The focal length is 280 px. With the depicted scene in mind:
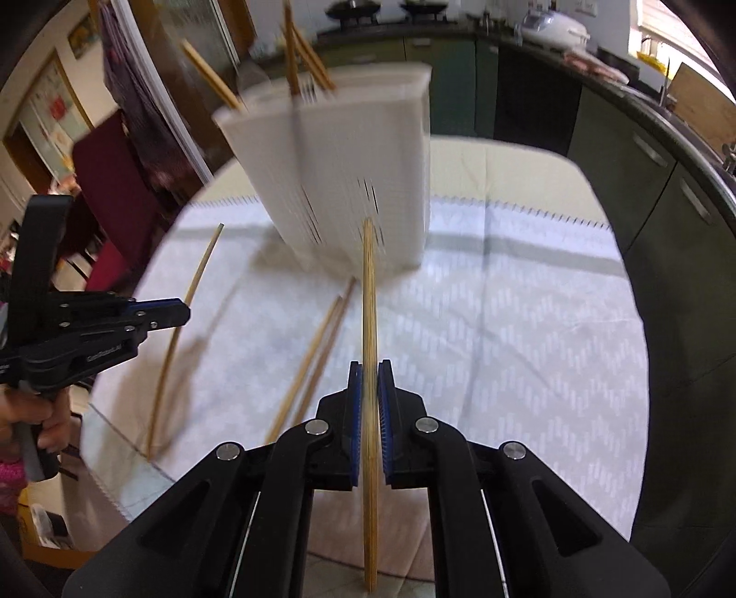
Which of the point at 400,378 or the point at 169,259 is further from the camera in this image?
the point at 169,259

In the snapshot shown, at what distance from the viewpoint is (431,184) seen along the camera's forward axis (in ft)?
0.962

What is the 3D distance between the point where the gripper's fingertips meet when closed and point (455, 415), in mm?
83

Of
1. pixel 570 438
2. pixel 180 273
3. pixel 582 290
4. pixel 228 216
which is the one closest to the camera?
pixel 570 438

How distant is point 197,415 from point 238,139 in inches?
8.69

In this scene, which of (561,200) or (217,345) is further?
(561,200)

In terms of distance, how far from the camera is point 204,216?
35.1cm

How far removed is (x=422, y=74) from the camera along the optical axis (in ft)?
0.421

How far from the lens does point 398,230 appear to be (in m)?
0.198

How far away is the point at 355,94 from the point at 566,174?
33.1 centimetres

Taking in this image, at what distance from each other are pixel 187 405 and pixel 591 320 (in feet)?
1.182

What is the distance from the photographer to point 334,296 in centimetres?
23.9

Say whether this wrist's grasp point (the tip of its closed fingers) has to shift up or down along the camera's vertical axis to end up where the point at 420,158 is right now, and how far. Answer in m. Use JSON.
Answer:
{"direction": "up", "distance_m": 0.117}

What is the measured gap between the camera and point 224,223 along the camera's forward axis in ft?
1.074

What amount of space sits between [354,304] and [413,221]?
0.273 ft

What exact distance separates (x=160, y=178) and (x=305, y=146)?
4.308ft

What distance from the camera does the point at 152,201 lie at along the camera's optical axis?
1.009 m

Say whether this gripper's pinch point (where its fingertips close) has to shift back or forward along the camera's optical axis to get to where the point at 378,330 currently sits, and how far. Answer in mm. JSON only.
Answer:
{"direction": "forward", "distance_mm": 86}

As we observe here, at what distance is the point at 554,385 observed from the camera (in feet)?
0.549

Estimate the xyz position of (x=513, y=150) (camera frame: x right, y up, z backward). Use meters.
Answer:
(0.208, 0.216, -0.316)

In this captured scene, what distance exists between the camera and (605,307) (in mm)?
186

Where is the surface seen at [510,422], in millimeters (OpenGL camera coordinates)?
(99, -81, -163)

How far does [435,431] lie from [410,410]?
0.014 m

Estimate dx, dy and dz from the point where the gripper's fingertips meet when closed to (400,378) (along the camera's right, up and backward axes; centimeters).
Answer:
(2.3, -1.6, -6.5)

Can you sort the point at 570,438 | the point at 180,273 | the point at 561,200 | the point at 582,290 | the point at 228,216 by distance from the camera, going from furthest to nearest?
the point at 228,216, the point at 180,273, the point at 561,200, the point at 582,290, the point at 570,438

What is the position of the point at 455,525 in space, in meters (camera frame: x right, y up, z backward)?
(0.019, -0.046, -0.044)
